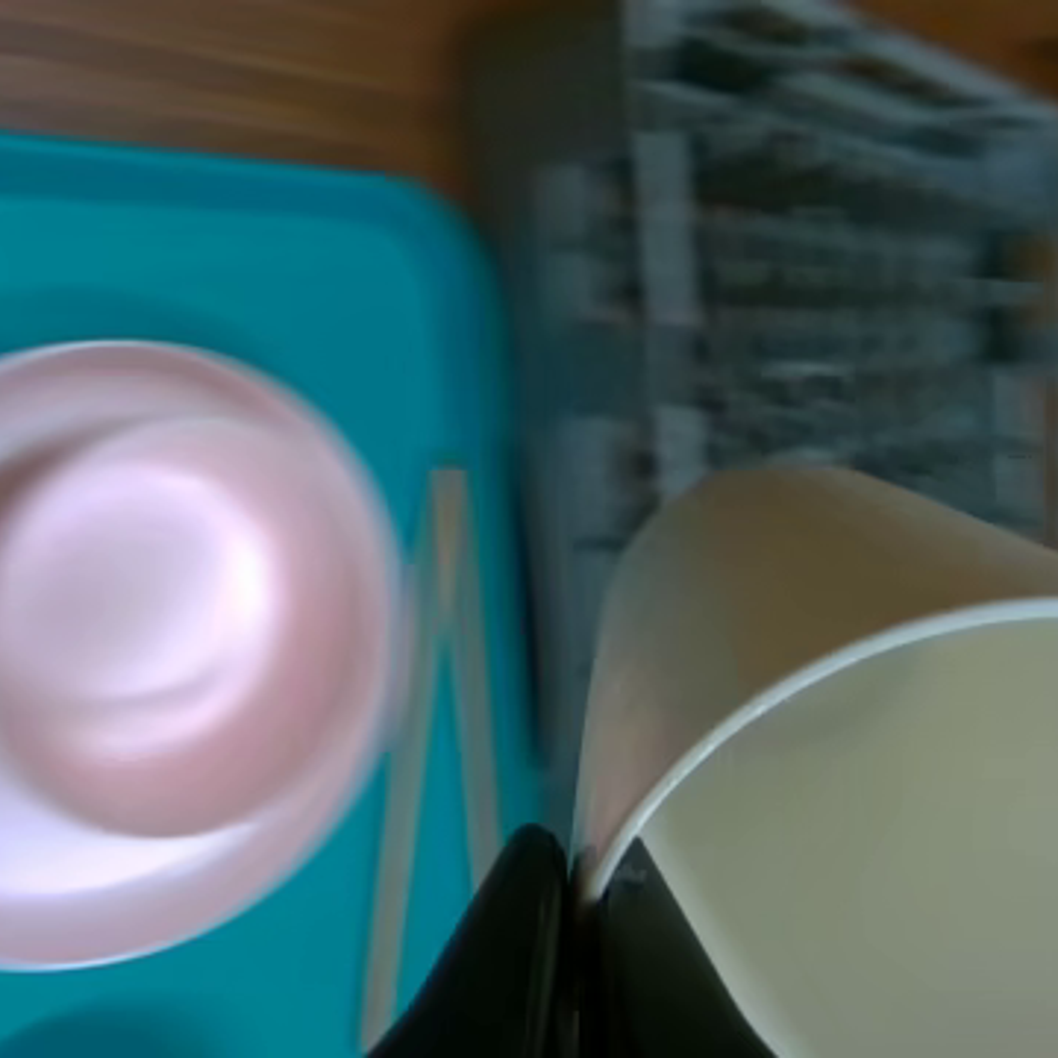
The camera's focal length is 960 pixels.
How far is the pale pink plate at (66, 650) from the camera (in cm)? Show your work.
Physical size ≈ 18.0 cm
Opposite edges: (67, 345), (67, 965)
Apparent size = 965 − 345 = 620 px
Depth = focal length × physical size ÷ apparent size = 960 × 18.0 ÷ 620 = 27.9 cm
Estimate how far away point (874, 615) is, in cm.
7.7
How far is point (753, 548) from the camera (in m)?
0.109
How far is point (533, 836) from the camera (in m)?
0.088
